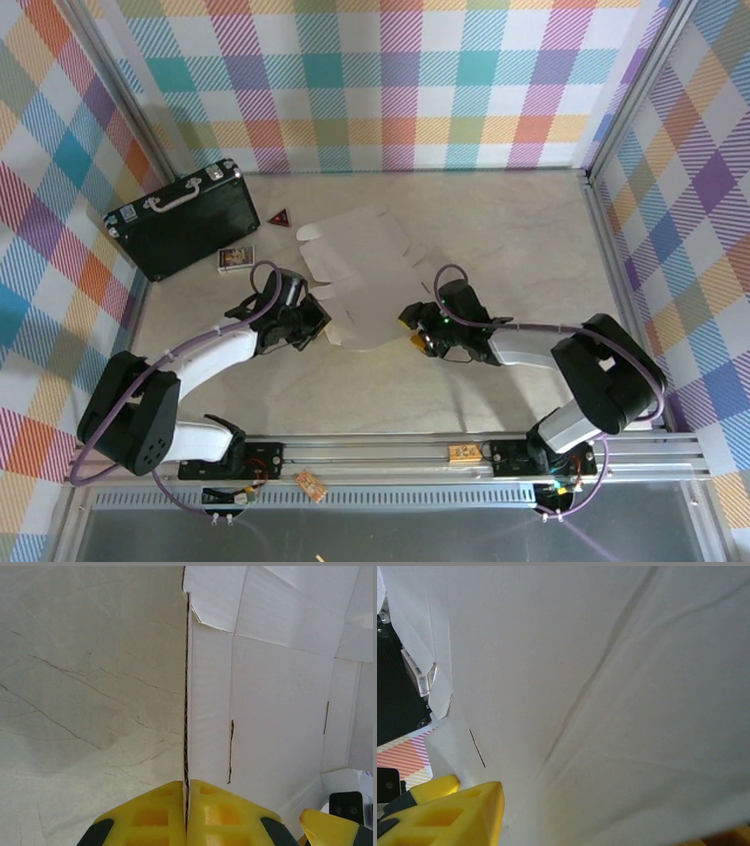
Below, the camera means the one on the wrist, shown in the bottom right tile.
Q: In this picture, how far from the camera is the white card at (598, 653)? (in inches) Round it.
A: Depth: 4in.
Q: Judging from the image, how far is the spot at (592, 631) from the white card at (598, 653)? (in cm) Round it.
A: Around 1cm.
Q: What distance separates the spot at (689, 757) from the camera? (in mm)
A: That's 80mm.
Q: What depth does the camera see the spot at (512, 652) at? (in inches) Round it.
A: 6in, roughly.
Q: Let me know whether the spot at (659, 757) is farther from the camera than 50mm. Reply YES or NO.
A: YES
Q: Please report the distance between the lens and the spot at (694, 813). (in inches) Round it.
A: Somewhere near 3in.
